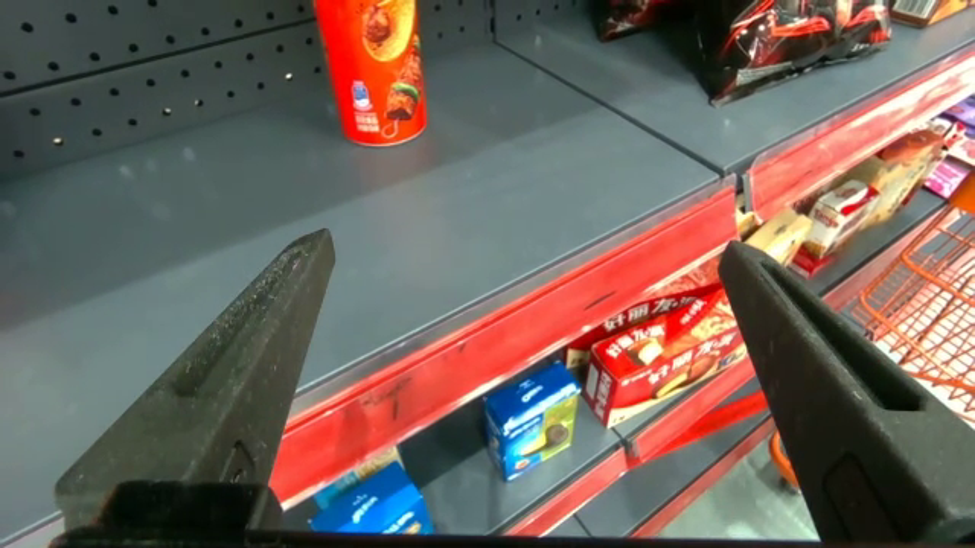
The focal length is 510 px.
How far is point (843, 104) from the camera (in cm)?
39.5
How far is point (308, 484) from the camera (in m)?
0.232
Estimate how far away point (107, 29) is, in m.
0.329
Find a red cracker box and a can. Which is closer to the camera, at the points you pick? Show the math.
Red cracker box: at (672, 350), depth ≈ 61.6 cm
Can: at (370, 29), depth ≈ 30.1 cm
Comparison: 30.1 < 61.6
Closer to the camera: can
